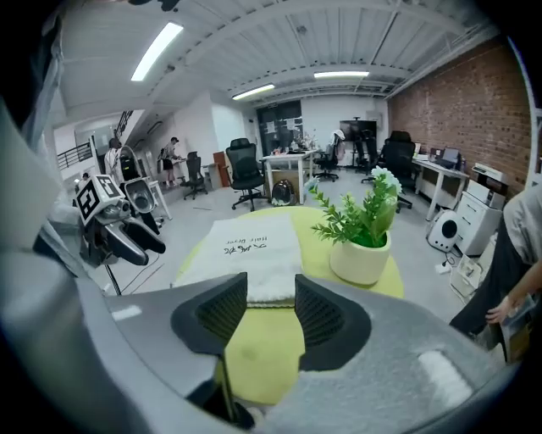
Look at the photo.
**Question:** What's the distance to the point at [289, 126] from the camera position (m)? Round it. Just the number.
**Answer:** 4.3

**Question:** Which has more distance from the camera: the point at [259, 286] or the point at [367, 176]?
**Answer:** point at [367, 176]

**Question:** What depth does the camera see the point at [354, 142] at (m)? Round it. Just the number.
**Answer:** 3.7

**Question:** How far from the point at [288, 224] is the point at [367, 176] (m)? Round it. Just the number.
**Answer:** 4.0

